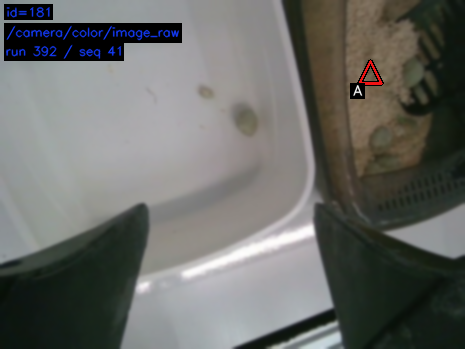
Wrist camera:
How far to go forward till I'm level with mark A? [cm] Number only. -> 24.2
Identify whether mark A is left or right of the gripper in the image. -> right
